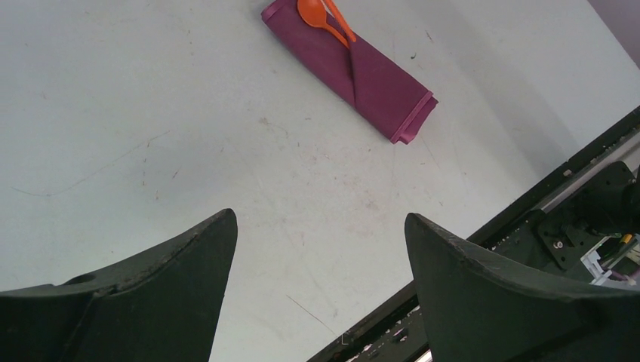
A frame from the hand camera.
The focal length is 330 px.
what depth is the maroon napkin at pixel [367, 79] at
a. 115 mm
b. 817 mm
c. 426 mm
d. 222 mm
-> c
From the tips of the fingers, how far forward along the approach axis is the slim straight orange utensil at pixel [347, 30]?
a. 645 mm
b. 350 mm
-> b
hand lined up w/ the slim straight orange utensil at pixel [347, 30] to within 50 mm?
a. Yes
b. No
-> b
